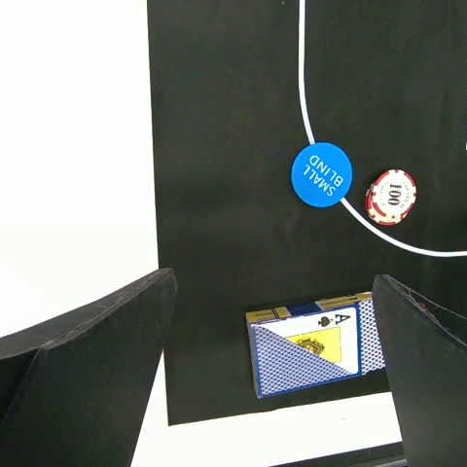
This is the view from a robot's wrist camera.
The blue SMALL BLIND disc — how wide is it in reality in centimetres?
5.0
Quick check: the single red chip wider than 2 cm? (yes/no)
yes
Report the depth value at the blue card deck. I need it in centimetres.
30.5
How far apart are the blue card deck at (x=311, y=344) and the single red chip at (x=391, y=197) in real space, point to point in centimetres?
13.5
